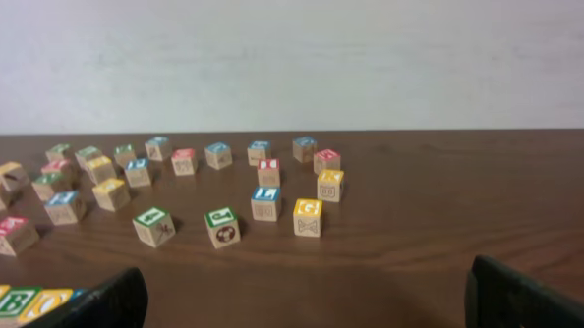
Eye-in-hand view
Prompt: image from the wrist: is it up or down to get on the yellow block at (x=50, y=299)
Return JSON.
Response: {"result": "down"}

Prompt: Is the wooden cube at (x=222, y=227) right of the gripper or left of it? Return JSON.
Response: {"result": "left"}

Prompt: Forward gap along the gripper's pointing direction between gripper tips and the yellow block at (x=50, y=299)? I need it in centimeters. No need to be exact. Return JSON.
Response: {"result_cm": 12}

Prompt: What is the distance between the camera and the wooden cube at (x=222, y=227)? I need it in centimeters. No need to be exact. Return JSON.
Response: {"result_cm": 34}

Prompt: The yellow block at (x=50, y=299) on the left side of the tool? Return JSON.
Response: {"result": true}

